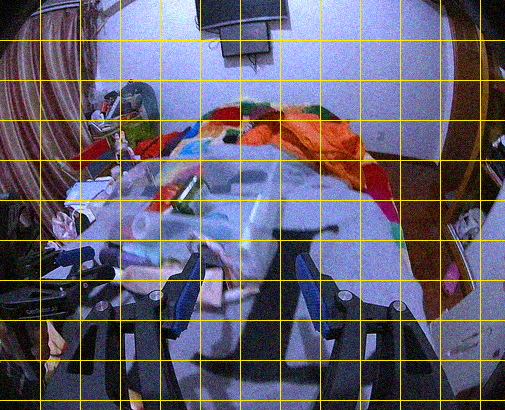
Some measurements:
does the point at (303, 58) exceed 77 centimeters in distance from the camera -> Yes.
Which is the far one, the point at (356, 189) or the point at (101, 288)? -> The point at (356, 189).
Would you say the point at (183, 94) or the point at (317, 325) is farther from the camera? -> The point at (183, 94).
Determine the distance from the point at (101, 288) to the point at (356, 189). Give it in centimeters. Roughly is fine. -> ~57 centimeters.
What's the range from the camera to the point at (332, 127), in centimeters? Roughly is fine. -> ~63 centimeters.
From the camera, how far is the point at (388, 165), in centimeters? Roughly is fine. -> ~156 centimeters.
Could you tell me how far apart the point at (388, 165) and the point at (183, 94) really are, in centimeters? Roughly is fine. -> ~214 centimeters.
